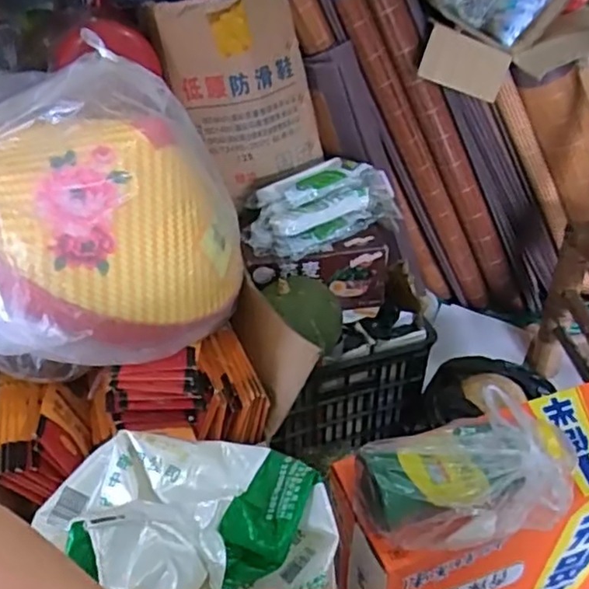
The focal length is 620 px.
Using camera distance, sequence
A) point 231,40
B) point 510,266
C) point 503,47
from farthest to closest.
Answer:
point 510,266
point 503,47
point 231,40

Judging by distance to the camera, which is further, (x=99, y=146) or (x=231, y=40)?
(x=231, y=40)

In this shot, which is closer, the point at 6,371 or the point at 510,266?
the point at 6,371

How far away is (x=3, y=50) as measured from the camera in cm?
120.8

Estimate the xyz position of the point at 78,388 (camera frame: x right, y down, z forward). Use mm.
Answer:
(-307, 133, 877)

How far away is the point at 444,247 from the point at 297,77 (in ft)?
1.816

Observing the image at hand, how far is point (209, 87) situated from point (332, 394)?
22.61 inches

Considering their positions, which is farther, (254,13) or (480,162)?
(480,162)

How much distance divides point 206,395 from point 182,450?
0.581 feet

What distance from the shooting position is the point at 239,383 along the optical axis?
2.955 ft

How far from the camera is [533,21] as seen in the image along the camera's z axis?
4.021ft

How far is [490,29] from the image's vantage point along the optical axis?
1.295 meters

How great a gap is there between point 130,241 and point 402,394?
0.623 m

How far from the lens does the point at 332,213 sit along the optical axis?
1069 millimetres

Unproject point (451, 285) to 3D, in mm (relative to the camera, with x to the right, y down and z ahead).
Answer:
(389, -23, 1535)

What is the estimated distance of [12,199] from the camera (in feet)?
2.399

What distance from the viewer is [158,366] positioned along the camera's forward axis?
2.609 ft

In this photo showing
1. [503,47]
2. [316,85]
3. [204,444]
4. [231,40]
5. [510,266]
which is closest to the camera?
[204,444]

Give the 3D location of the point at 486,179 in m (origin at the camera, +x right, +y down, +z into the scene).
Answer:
(0.430, -0.257, 1.375)

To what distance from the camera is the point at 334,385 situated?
1.057m

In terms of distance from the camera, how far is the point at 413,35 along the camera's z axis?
120.4cm

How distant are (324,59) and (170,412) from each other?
71.4 cm

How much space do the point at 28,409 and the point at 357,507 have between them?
45.6 centimetres
